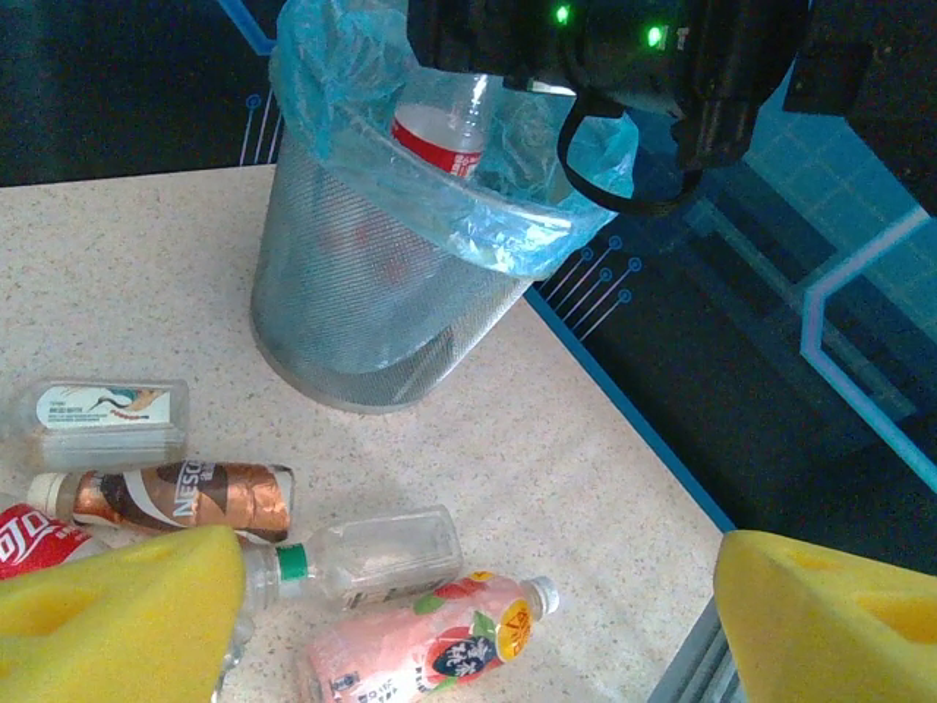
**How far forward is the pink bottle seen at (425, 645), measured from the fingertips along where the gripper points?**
Around 186 mm.

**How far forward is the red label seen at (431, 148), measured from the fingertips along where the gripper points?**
Around 286 mm.

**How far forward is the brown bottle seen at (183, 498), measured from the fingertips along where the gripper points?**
Around 220 mm.

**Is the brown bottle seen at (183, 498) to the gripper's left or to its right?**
Left.

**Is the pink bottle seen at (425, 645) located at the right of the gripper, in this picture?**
No.

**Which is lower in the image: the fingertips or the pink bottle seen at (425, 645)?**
The pink bottle seen at (425, 645).

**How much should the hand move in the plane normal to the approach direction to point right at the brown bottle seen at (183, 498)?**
195 mm to the left, 186 mm down.

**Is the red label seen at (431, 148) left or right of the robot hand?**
Left.

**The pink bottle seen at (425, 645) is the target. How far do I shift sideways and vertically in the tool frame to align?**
34 mm to the left, 283 mm down.

